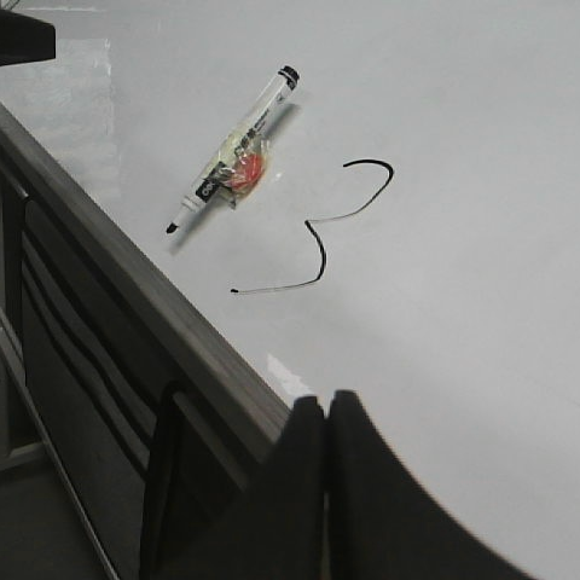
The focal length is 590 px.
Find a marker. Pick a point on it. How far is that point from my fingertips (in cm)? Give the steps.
Where the fingertips would meet: at (332, 438), depth ~ 11.7 cm
Marker: at (282, 85), depth ~ 39.8 cm
Forward = object depth - fingertip depth = 39.8 - 11.7 = 28.1 cm
Right of the fingertips ~ -3.2 cm
Down from the fingertips ~ -16.1 cm
Total distance = sqrt(forward**2 + right**2 + down**2) = sqrt(28.1**2 + (-3.2)**2 + (-16.1)**2) = 32.5 cm
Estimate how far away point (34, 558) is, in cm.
108.6
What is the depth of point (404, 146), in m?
0.361
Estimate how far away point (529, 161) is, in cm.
31.7
